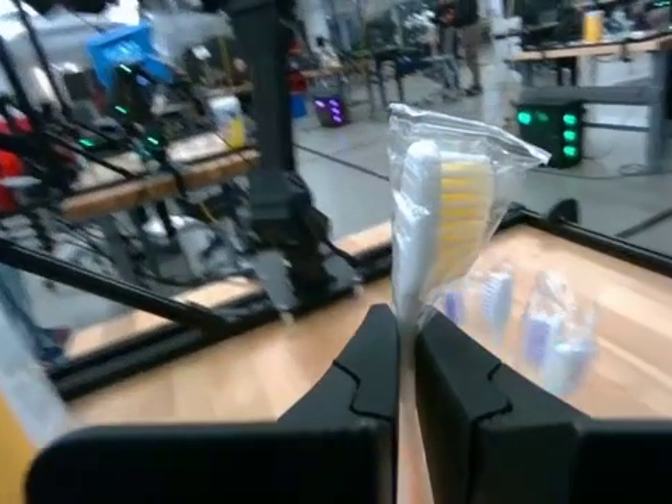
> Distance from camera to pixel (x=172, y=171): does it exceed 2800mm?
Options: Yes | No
No
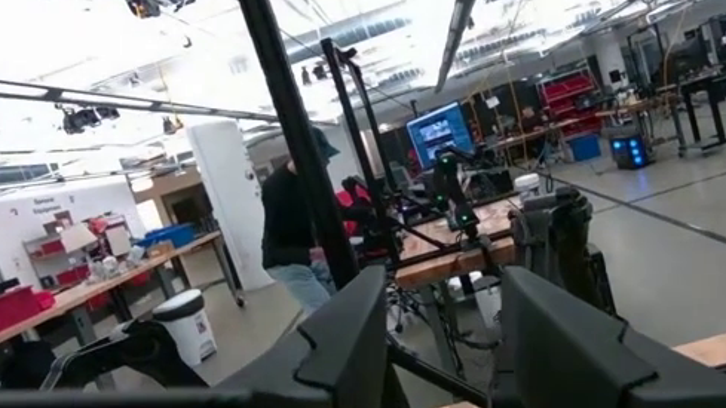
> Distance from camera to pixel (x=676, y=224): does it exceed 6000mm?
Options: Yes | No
No
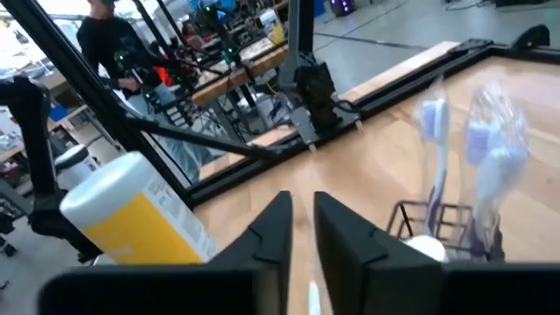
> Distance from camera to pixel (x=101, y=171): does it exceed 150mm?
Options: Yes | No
Yes
